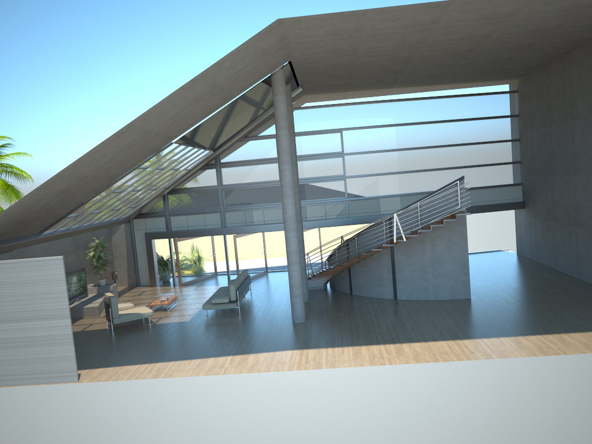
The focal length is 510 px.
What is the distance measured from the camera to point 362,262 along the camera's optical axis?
16.5 metres

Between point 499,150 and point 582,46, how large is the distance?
600 cm

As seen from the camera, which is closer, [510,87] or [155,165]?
[155,165]

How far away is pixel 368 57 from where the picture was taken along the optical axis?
1415 cm

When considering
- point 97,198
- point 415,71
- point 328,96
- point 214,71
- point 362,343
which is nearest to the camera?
point 214,71

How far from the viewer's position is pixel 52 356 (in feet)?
36.3

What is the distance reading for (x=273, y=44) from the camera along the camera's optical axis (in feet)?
37.5

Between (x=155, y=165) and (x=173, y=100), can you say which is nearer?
(x=173, y=100)

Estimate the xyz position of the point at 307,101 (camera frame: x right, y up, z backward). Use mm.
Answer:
(493, 5016, -21335)

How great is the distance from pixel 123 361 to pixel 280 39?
27.3 ft

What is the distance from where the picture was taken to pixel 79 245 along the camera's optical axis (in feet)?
62.8

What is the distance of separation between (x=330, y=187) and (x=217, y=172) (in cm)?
455

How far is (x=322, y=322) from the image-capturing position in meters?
14.1

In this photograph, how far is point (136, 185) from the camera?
1627cm

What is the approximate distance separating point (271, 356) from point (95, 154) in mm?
5901

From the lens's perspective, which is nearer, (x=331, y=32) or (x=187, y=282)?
(x=331, y=32)

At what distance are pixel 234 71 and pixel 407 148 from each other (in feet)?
34.2

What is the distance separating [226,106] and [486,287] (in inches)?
389

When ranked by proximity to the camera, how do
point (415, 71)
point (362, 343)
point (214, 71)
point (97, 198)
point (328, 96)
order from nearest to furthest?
1. point (214, 71)
2. point (362, 343)
3. point (97, 198)
4. point (415, 71)
5. point (328, 96)

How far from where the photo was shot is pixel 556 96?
17.1 meters

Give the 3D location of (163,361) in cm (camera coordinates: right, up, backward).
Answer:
(-308, -325, -1195)

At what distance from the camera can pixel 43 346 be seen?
11.1m

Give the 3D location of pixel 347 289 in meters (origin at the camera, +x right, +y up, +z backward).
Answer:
(1.73, -2.28, -17.19)
